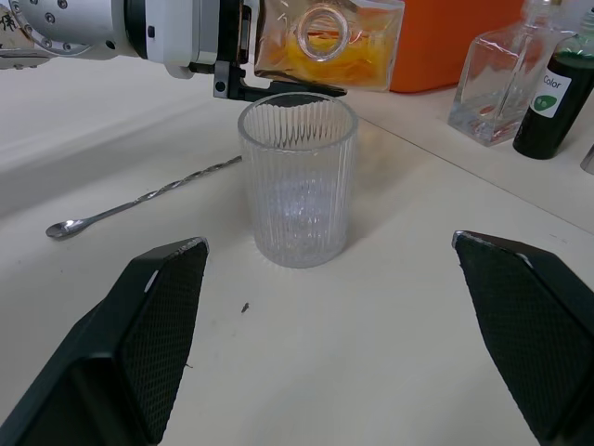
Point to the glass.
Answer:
(297, 176)

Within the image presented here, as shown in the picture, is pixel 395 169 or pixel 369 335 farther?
pixel 395 169

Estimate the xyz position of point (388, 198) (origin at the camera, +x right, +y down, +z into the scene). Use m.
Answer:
(0.071, -0.015, 0.294)

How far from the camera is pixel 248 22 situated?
0.216m

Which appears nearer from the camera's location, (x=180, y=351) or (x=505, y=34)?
(x=180, y=351)

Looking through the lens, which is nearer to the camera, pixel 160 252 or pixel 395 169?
pixel 160 252

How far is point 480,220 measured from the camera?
0.275 m

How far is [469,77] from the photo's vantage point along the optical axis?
0.338m

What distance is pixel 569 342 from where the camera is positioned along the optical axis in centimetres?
6.2

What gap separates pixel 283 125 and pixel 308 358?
5.48 inches

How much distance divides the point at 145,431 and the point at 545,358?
75 millimetres

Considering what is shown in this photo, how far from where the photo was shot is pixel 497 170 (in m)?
0.319

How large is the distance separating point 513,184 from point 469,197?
4.5cm

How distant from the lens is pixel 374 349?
20.2 centimetres

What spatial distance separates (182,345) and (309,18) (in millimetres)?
193

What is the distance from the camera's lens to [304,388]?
0.186m

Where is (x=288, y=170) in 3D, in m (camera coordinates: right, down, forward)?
(-0.006, -0.025, 0.192)

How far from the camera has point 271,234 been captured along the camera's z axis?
0.231 m
